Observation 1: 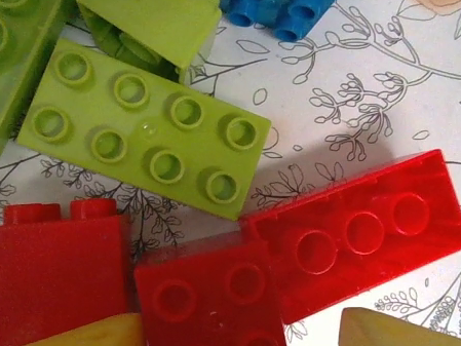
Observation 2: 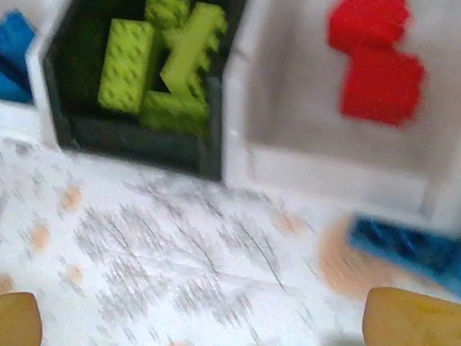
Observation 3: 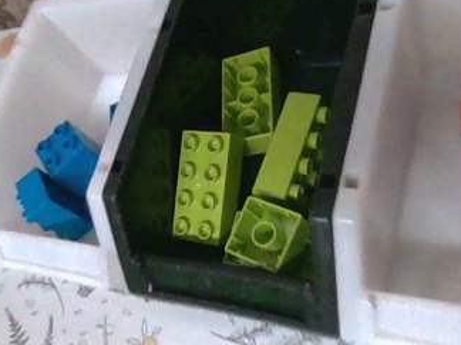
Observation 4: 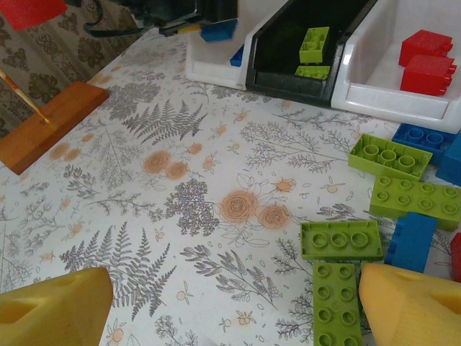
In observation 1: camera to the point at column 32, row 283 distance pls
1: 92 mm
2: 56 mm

1

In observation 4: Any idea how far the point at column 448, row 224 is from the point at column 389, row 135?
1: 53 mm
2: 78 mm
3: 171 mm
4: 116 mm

4

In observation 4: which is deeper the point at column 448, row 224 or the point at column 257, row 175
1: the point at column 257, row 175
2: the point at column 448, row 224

1

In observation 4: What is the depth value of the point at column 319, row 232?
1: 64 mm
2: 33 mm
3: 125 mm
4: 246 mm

4

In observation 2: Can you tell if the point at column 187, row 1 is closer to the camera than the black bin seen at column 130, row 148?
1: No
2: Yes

1

